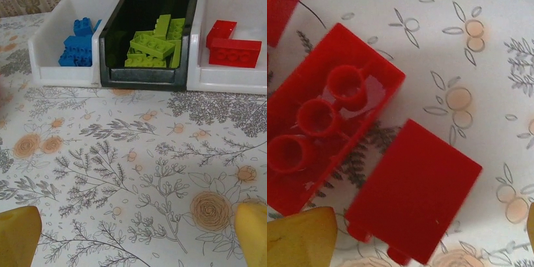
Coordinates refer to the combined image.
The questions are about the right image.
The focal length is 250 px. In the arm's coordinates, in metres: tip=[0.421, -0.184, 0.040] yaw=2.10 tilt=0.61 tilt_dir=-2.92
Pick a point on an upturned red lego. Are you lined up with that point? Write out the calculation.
Upturned red lego: pixel (314, 137)
Where the gripper would land if lowered vertically: (431, 217)
Offset right in the image ≈ -0.041 m
Offset up in the image ≈ 0.030 m
Image right, in the arm's axes = (cos(yaw), sin(yaw)) = (cos(2.10), sin(2.10)) = (-0.505, 0.863)
Image up, in the arm's axes = (-sin(yaw), cos(yaw)) = (-0.863, -0.505)
Move = offset right × image right + offset up × image up = -0.041 × (-0.505, 0.863) + 0.030 × (-0.863, -0.505) = (-0.005, -0.051) m
New position = tip + move = (0.421, -0.184) + (-0.005, -0.051) = (0.416, -0.235) m
Distance to move = √((-0.005)² + (-0.051)²) = 0.051 m
Lined up (within 0.02 m)? 0.051 ≥ 0.02, so no
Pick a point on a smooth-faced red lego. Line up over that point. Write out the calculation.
Smooth-faced red lego: pixel (415, 186)
Where the gripper would land if lowered vertically: (431, 217)
Offset right in the image ≈ -0.008 m
Offset up in the image ≈ 0.013 m
Image right, in the arm's axes = (cos(yaw), sin(yaw)) = (cos(2.10), sin(2.10)) = (-0.505, 0.863)
Image up, in the arm's axes = (-sin(yaw), cos(yaw)) = (-0.863, -0.505)
Move = offset right × image right + offset up × image up = -0.008 × (-0.505, 0.863) + 0.013 × (-0.863, -0.505) = (-0.007, -0.013) m
New position = tip + move = (0.421, -0.184) + (-0.007, -0.013) = (0.414, -0.197) m
Distance to move = √((-0.007)² + (-0.013)²) = 0.015 m
Lined up before moving (within 0.02 m)? 0.015 < 0.02, so yes
